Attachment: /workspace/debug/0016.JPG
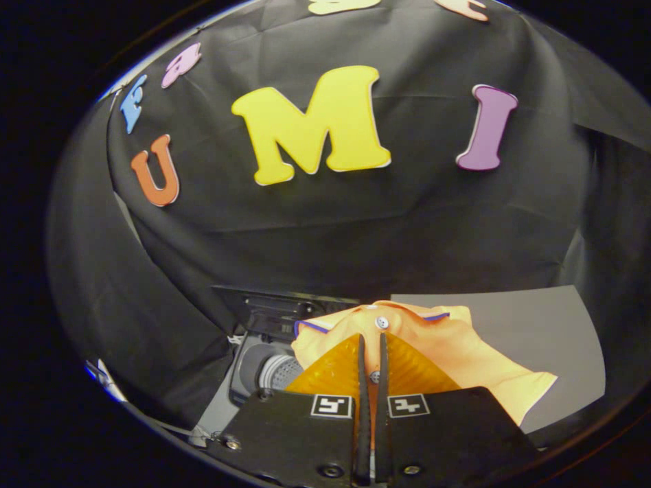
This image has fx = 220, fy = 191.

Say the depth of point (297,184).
57.9 centimeters
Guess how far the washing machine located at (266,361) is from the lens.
58.2 centimeters
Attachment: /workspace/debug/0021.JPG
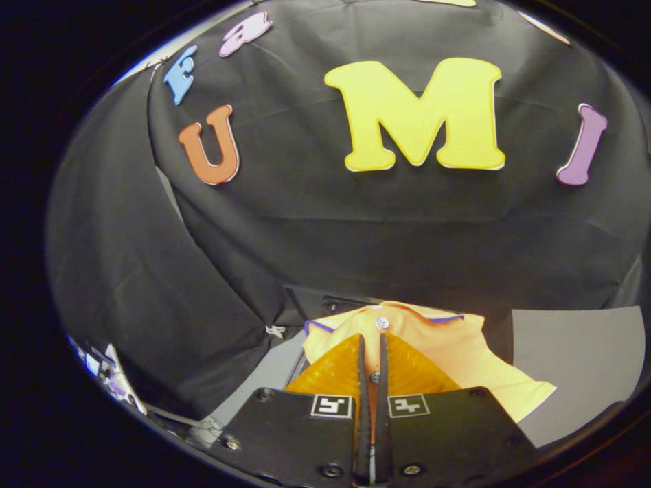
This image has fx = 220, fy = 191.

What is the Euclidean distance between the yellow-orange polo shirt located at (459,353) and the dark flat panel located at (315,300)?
30.9 centimeters
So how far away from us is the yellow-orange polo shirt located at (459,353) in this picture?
11.1 centimeters
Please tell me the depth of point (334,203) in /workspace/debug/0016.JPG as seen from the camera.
60.7 centimeters
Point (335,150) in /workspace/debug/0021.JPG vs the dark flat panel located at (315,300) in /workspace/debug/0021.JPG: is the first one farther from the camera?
Yes
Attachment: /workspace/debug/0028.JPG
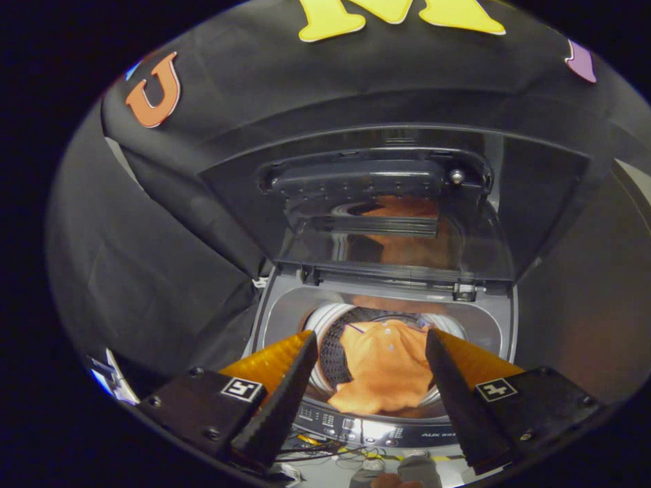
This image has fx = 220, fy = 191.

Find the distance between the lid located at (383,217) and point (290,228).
11.0 centimeters
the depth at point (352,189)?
16.1 centimeters
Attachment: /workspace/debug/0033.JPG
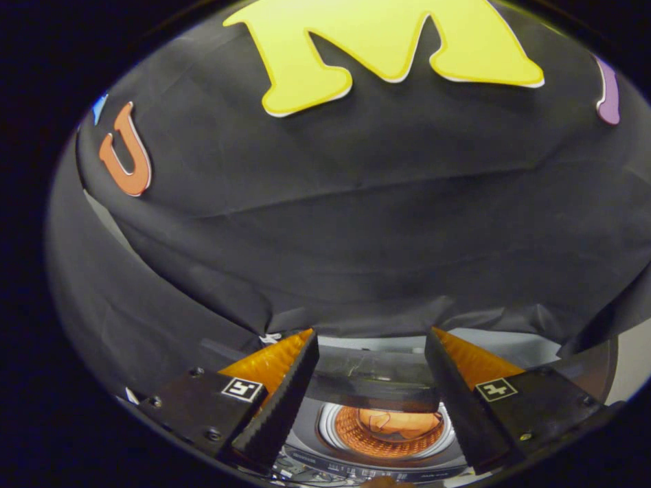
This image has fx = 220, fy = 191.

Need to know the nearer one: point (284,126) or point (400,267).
Point (284,126)
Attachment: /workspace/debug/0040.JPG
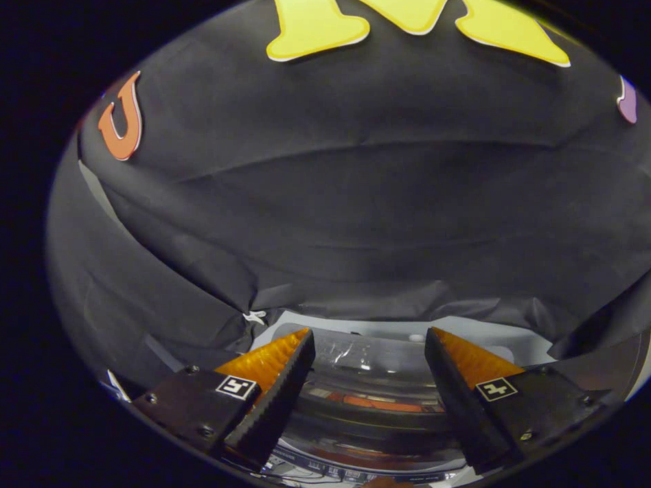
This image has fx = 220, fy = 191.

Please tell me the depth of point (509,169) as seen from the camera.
23.3 centimeters
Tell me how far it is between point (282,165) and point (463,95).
29.7 centimeters
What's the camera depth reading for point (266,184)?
40.2 centimeters
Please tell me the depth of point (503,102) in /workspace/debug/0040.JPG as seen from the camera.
14.5 centimeters
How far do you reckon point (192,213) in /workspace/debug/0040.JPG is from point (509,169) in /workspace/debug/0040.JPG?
73.8 centimeters
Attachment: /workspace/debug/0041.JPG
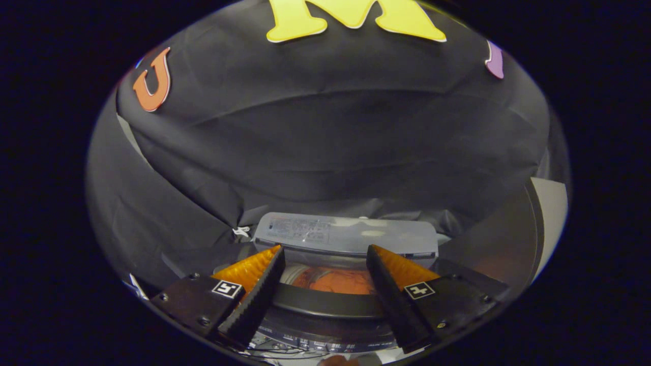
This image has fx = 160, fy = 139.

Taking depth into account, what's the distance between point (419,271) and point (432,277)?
1.3 centimeters
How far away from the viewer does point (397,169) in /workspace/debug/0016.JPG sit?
49.7 centimeters
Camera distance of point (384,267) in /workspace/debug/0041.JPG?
10.5 centimeters
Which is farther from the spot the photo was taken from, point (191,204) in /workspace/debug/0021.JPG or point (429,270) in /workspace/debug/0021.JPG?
Point (191,204) in /workspace/debug/0021.JPG
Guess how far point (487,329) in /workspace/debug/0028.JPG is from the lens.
21.3 centimeters
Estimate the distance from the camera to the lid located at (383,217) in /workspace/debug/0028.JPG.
18.8 centimeters
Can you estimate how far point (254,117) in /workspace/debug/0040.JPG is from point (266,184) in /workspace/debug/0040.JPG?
16.2 centimeters
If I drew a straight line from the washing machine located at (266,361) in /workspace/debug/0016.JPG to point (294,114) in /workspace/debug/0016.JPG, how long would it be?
77.3 centimeters
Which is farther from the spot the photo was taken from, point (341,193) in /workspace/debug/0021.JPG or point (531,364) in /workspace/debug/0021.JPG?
Point (341,193) in /workspace/debug/0021.JPG
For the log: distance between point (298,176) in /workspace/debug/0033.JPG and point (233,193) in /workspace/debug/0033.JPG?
15.8 centimeters
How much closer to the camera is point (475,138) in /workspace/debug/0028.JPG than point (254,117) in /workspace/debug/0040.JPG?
16.5 centimeters
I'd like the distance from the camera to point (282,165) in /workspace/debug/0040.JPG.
34.8 centimeters
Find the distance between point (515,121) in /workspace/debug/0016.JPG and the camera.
30.2 centimeters
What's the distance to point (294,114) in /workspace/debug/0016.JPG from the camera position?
42.7 centimeters
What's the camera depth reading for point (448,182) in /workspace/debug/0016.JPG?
49.4 centimeters
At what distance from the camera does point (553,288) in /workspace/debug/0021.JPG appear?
47.9 centimeters
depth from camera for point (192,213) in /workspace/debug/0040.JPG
54.8 centimeters
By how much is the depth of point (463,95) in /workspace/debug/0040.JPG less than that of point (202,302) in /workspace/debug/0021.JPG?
81.0 centimeters
